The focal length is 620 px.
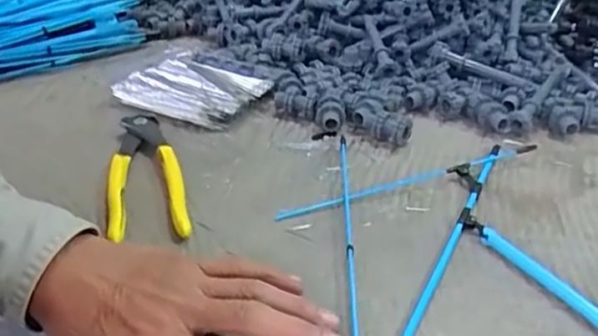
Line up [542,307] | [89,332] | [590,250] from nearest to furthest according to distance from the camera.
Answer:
[89,332], [542,307], [590,250]

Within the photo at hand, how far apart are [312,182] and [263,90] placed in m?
0.144

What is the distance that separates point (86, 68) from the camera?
610mm

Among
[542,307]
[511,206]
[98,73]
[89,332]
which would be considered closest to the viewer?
[89,332]

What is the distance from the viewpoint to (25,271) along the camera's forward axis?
311mm

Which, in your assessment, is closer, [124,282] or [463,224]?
[124,282]

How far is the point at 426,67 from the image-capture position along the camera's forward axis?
58.5 cm

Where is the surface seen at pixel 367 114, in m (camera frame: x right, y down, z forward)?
(0.056, -0.044, 0.510)

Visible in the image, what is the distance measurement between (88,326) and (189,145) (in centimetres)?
20.9

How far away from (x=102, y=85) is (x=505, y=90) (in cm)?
36.5

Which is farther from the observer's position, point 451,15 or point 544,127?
point 451,15

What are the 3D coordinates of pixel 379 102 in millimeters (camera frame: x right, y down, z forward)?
(67, -55, 516)

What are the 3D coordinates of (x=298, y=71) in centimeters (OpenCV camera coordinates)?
(0.0, -9.1, 57.9)

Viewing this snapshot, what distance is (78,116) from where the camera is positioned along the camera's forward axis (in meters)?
0.543

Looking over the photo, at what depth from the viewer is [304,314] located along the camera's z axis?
12.33 inches

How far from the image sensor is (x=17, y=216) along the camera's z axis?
326mm

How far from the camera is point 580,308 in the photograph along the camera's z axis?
330 mm

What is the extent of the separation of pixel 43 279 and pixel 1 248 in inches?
1.04

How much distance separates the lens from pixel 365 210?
422 millimetres

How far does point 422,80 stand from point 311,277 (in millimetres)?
273

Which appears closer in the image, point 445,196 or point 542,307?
point 542,307

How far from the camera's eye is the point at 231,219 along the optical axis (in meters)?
0.404

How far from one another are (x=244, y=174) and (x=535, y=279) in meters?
0.212
